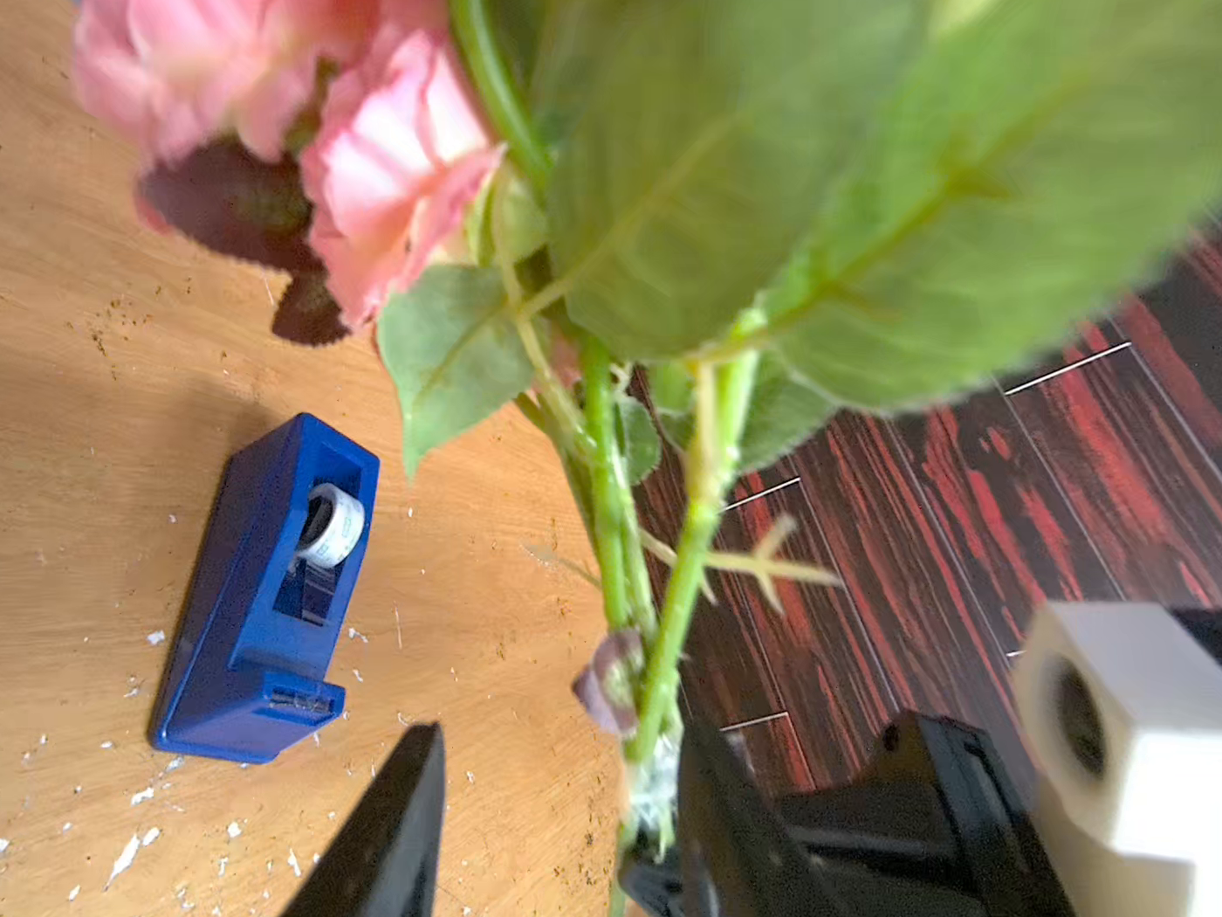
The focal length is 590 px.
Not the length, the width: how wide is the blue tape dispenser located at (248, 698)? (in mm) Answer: 79 mm.
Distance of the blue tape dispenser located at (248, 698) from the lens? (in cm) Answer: 24.6 cm.
